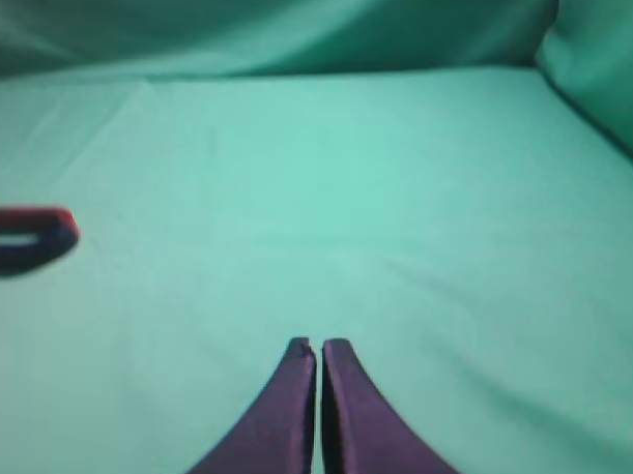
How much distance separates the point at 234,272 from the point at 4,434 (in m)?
0.168

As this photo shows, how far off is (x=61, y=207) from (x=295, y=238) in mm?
221

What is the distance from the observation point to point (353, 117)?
0.576 m

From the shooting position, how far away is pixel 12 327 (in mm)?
343

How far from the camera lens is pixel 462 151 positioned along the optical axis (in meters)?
0.509

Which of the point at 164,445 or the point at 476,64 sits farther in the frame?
the point at 476,64

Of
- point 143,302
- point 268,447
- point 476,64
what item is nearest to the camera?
point 268,447

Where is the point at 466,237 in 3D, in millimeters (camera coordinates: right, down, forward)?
(119, 0, 404)

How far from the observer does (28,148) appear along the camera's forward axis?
555 millimetres

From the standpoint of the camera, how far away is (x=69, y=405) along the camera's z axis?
0.292 m

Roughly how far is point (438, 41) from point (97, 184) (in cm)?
43.7

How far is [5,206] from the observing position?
46.9cm

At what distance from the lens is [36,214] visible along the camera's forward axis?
1.355ft

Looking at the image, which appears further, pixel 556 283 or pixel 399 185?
pixel 399 185

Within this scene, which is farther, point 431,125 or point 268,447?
point 431,125

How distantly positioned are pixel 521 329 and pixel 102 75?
0.600 metres

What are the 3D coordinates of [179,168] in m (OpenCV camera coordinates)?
(-0.137, -0.069, 0.508)

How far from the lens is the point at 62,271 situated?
15.30 inches

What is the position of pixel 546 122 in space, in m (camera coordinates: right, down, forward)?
(0.246, -0.123, 0.543)

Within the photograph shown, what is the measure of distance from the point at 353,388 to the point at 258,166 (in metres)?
0.430

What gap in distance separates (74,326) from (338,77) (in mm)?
452

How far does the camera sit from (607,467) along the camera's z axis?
0.257 metres

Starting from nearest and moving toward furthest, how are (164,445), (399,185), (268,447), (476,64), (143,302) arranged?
(268,447) → (164,445) → (143,302) → (399,185) → (476,64)
